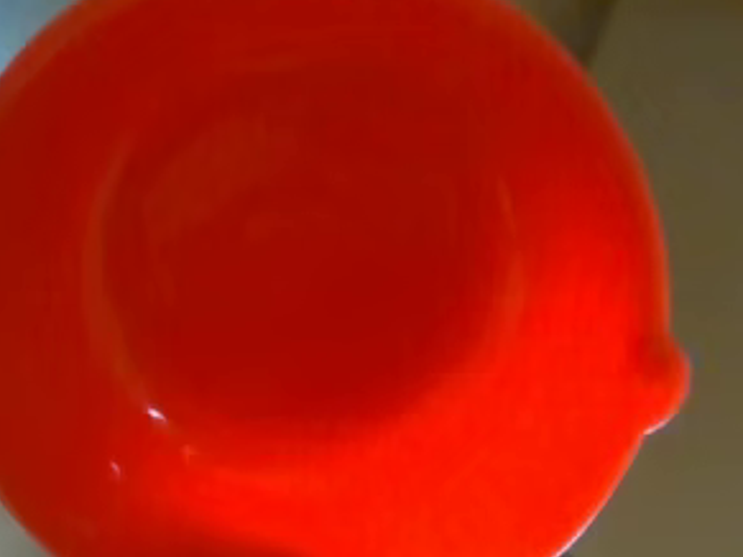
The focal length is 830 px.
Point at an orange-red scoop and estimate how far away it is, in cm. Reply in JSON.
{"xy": [289, 310], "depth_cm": 10.4}
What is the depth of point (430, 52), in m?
0.087
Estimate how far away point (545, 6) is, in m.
0.674
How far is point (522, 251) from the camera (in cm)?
9.8
